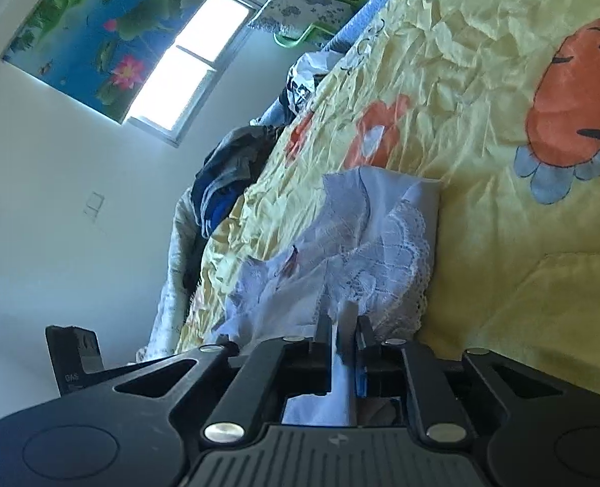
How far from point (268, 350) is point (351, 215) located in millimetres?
176

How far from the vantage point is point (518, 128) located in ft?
0.467

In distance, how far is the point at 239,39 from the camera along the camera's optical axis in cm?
218.1

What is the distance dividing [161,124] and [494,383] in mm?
2386

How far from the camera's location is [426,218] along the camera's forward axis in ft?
0.580

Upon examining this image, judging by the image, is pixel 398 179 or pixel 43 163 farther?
pixel 43 163

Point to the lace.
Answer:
[393, 260]

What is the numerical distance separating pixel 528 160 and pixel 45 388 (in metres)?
2.810

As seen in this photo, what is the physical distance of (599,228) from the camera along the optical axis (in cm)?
9.1

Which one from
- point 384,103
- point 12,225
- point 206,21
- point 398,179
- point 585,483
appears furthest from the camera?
point 206,21

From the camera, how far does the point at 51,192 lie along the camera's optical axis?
195.0cm

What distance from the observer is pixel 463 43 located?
22.6cm

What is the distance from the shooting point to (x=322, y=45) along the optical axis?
1.950m

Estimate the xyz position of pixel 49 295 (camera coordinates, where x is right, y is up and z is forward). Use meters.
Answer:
(-1.590, -0.333, 1.993)

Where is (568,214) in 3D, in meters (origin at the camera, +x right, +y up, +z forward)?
(0.091, 0.010, 0.105)

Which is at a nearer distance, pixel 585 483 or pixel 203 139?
pixel 585 483

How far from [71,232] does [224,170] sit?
171.3cm

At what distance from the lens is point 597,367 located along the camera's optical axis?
2.97 inches
